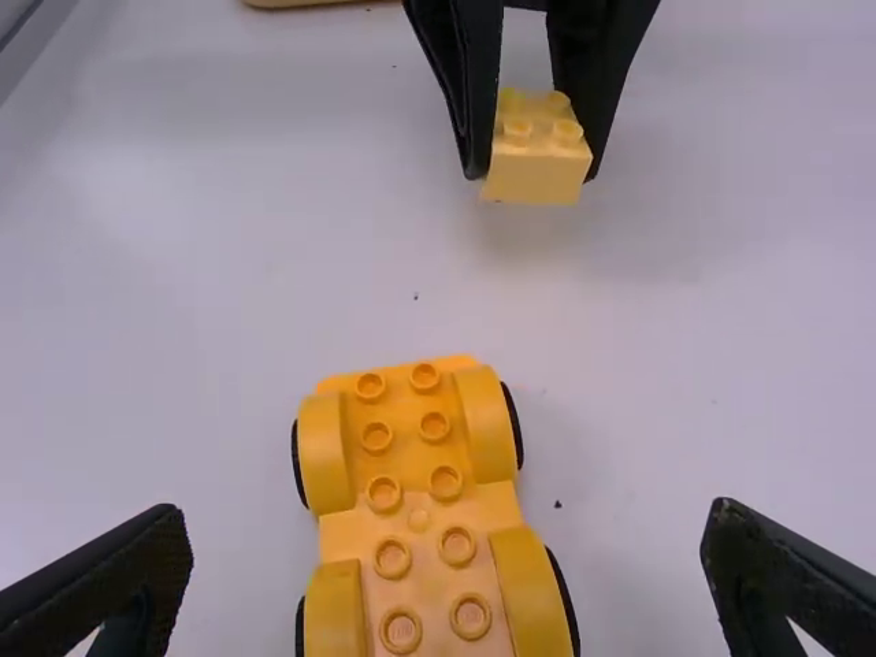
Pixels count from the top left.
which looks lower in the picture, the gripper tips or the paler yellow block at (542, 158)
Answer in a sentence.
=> In the picture, the gripper tips appear lower than the paler yellow block at (542, 158).
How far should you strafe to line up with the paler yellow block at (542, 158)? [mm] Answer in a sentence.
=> The side-to-side move that centers the gripper on the paler yellow block at (542, 158) is 30 mm to the right.
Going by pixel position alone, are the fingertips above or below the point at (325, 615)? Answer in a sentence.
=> In the camera image, the fingertips are above the point at (325, 615).
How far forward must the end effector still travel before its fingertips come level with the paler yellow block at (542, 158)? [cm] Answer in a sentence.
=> Along the gripper's pointing direction, the paler yellow block at (542, 158) lies ahead of the fingertips by 9.9 cm.
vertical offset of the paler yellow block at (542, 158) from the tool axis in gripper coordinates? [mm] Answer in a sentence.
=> The TCP, moving up or down in the gripper frame to center on the paler yellow block at (542, 158), needs to go 50 mm up.
